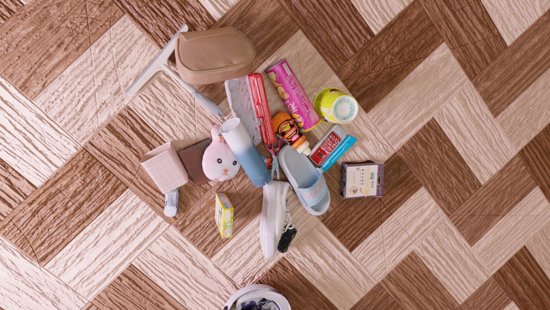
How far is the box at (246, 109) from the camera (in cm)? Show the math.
Edges: (252, 73), (267, 145)
True size across the view: about 20.6 cm
Size in the image = sqrt((267 - 252)^2 + (145 - 73)^2) = 74 px
Focal length: about 390 px
Distance from the camera = focal length * true size / size in the image = 390 * 20.6 / 74 = 108.6 cm
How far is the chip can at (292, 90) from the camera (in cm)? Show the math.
Edges: (273, 62), (313, 128)
True size across the view: about 22.1 cm
Size in the image = sqrt((313 - 273)^2 + (128 - 62)^2) = 77 px
Distance from the camera = focal length * true size / size in the image = 390 * 22.1 / 77 = 111.9 cm
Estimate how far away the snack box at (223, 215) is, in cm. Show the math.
Edges: (224, 192), (224, 238)
True size across the view: about 13.1 cm
Size in the image = 238 - 192 = 46 px
Distance from the camera = focal length * true size / size in the image = 390 * 13.1 / 46 = 111.1 cm
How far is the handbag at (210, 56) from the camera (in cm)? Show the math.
Edges: (175, 55), (255, 55)
True size across the view: about 21.0 cm
Size in the image = 255 - 175 = 80 px
Distance from the camera = focal length * true size / size in the image = 390 * 21.0 / 80 = 102.4 cm
